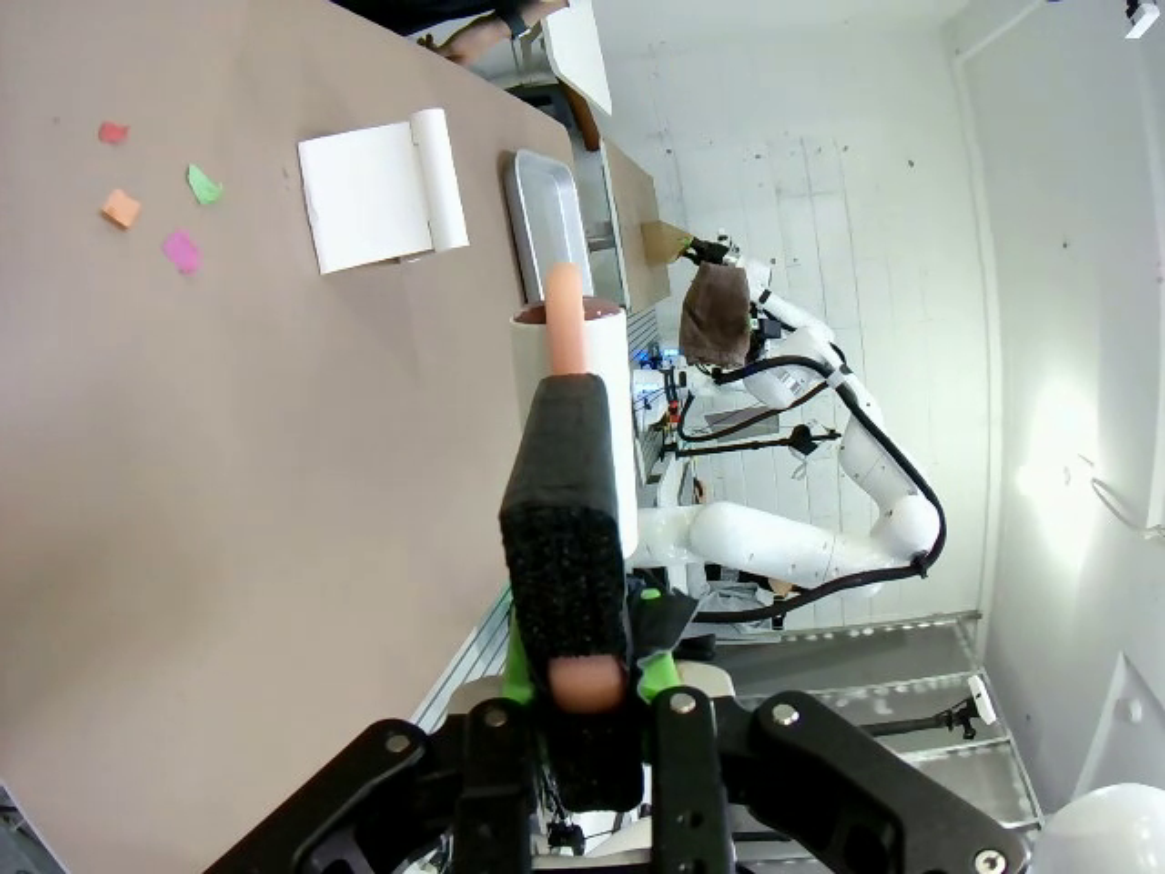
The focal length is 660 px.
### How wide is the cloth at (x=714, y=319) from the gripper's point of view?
107 millimetres

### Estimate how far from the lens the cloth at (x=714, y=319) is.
1001 millimetres

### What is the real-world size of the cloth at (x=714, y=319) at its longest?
160 millimetres

